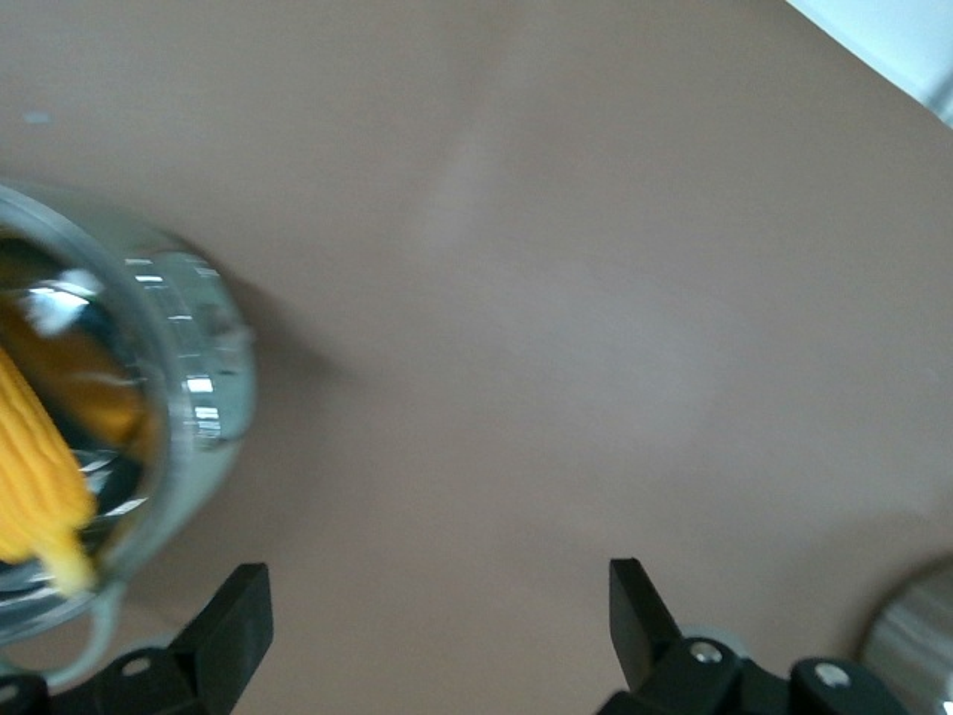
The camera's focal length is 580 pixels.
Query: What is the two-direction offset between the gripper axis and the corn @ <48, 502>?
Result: left: 20.1 centimetres, down: 2.4 centimetres
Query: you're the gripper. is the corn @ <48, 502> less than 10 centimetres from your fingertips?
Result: no
